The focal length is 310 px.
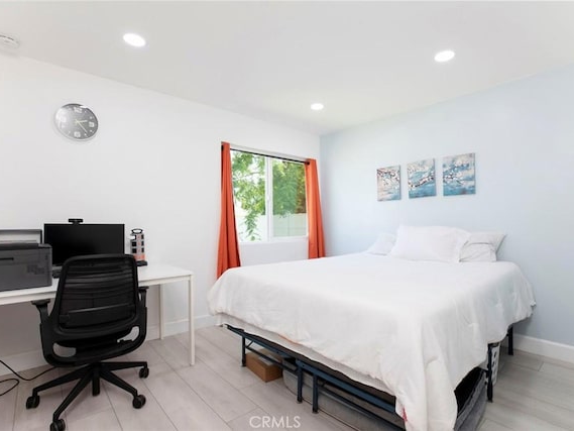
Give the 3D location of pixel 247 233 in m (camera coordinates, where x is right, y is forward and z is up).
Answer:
(-0.51, 4.01, -0.24)

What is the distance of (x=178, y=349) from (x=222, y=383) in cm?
79

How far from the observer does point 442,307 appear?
1.48 m

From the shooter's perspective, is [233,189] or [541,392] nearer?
[541,392]

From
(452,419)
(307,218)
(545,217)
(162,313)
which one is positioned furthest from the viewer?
(307,218)

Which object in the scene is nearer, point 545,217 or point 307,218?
point 545,217

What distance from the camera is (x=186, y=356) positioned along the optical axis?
265 centimetres

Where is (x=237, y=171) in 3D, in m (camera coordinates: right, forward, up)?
(-0.63, 3.93, 0.57)

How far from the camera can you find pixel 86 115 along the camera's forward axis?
274 cm

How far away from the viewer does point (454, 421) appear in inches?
48.0

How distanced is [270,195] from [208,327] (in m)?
1.86

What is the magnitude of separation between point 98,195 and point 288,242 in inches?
92.9

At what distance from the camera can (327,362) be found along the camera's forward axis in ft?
5.44

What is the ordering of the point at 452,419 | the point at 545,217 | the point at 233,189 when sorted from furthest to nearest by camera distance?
the point at 233,189 > the point at 545,217 > the point at 452,419

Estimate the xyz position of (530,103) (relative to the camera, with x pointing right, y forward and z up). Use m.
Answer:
(2.19, 2.71, 1.01)

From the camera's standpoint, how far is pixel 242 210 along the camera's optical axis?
3.98 meters

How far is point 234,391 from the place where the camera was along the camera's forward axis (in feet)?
6.87

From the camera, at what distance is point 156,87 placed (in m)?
3.03

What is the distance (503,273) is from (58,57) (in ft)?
12.7

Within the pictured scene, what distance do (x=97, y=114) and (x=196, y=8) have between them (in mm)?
1515

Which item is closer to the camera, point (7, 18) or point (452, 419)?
point (452, 419)

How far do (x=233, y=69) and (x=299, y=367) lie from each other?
2.40m

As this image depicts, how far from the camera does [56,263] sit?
2440 millimetres
